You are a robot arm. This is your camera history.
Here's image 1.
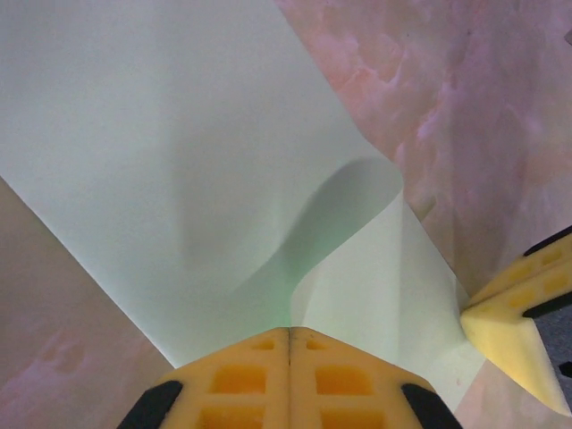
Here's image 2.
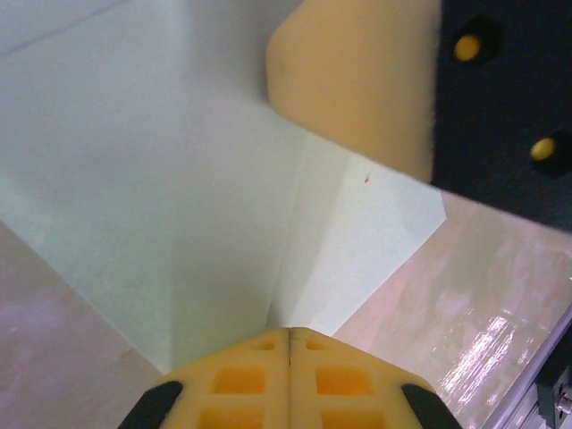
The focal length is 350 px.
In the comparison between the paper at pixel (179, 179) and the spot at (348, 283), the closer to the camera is the paper at pixel (179, 179).
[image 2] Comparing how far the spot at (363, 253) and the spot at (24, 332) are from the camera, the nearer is the spot at (24, 332).
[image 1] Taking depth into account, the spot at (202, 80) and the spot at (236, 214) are 0.043 meters apart.
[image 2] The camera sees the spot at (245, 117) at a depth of 0.075 meters.
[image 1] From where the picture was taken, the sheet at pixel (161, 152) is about 0.100 meters away.
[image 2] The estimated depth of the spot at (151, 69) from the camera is 0.062 meters.
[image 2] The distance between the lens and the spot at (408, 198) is 0.112 meters.
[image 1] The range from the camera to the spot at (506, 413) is 0.150 meters.
